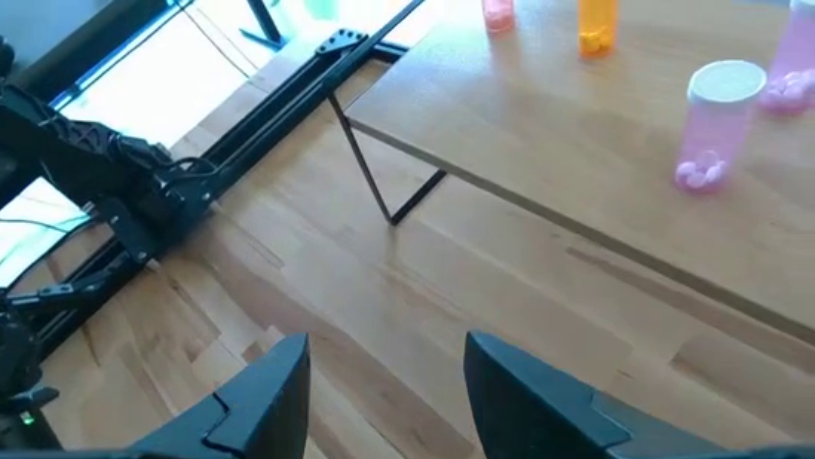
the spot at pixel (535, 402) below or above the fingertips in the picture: below
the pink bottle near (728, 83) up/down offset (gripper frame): up 58 millimeters
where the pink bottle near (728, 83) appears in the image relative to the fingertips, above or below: above
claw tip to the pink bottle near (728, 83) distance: 204 millimeters
